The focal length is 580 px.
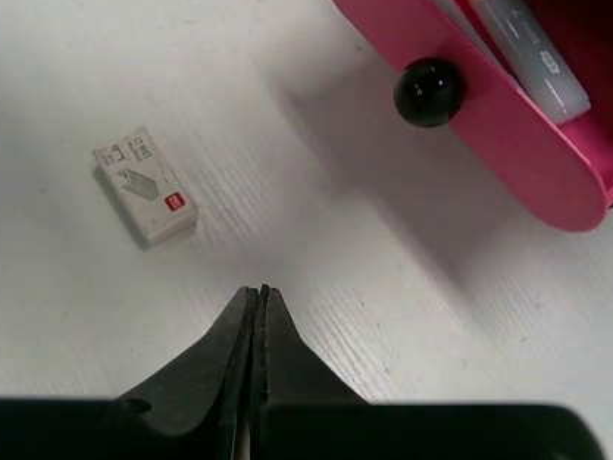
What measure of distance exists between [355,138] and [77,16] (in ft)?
0.59

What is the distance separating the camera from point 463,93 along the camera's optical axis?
251 mm

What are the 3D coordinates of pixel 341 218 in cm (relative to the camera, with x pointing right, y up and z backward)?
(1.9, 0.6, -31.9)

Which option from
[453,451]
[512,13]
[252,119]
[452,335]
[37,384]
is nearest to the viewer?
[453,451]

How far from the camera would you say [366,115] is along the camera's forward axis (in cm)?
34.8

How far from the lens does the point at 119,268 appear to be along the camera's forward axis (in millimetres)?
285

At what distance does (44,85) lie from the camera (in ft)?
1.03

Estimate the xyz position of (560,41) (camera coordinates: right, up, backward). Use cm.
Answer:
(12.4, 9.2, -28.5)

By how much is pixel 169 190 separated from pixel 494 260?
0.18 m

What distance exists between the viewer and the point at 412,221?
1.073 ft

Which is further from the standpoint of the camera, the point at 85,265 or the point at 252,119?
the point at 252,119

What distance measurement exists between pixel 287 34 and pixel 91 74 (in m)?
0.12

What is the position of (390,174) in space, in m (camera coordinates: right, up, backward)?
(0.048, 0.032, -0.336)

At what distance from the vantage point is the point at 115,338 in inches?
10.71

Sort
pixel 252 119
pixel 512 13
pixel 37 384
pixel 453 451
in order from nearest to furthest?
pixel 453 451
pixel 37 384
pixel 512 13
pixel 252 119

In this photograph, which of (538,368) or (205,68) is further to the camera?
(205,68)

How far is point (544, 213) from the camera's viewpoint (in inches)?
10.30

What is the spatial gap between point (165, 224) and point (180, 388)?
0.21m

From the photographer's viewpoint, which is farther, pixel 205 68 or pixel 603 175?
pixel 205 68

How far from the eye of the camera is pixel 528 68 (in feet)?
0.90

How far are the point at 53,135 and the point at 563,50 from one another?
0.27m

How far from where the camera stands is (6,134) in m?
0.30

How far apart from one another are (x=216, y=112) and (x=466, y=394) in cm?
20.4
